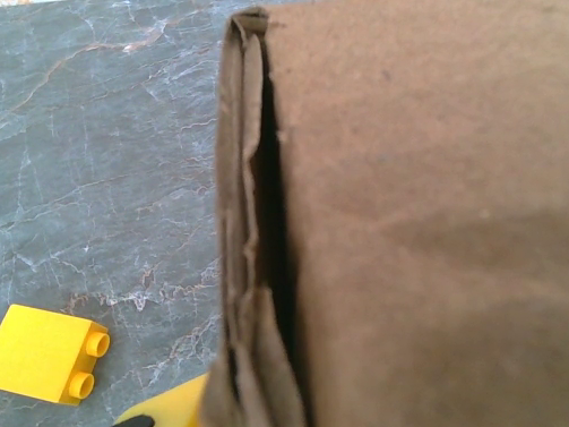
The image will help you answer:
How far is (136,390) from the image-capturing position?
0.598 ft

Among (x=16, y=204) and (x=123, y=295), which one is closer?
(x=123, y=295)

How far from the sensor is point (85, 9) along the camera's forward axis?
11.93 inches

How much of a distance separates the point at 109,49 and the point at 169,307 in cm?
17.8

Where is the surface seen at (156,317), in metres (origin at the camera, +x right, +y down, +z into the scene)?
(-0.055, 0.045, 0.195)

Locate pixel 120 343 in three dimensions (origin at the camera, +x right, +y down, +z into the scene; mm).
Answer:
(-70, 55, 192)

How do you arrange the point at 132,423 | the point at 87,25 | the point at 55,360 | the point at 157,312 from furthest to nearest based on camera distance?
1. the point at 87,25
2. the point at 157,312
3. the point at 55,360
4. the point at 132,423

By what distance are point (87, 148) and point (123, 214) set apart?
0.05 m

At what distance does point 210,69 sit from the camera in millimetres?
262

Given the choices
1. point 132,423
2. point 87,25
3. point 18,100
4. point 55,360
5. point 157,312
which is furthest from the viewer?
point 87,25

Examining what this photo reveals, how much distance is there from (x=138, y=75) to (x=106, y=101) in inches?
0.97

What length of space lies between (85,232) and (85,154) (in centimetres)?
4.9

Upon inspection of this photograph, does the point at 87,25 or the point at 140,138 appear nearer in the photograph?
the point at 140,138

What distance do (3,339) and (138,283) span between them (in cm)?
5.5

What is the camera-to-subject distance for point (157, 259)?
0.683ft

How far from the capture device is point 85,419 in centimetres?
18.0

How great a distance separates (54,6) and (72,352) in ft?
0.82

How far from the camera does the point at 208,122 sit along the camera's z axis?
0.24 meters

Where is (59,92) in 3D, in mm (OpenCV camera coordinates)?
(-134, -73, 268)

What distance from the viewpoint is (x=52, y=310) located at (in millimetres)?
203

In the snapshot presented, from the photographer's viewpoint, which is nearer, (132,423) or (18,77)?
(132,423)

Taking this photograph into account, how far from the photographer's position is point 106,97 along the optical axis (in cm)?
26.1

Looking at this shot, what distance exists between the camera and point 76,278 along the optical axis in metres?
0.21
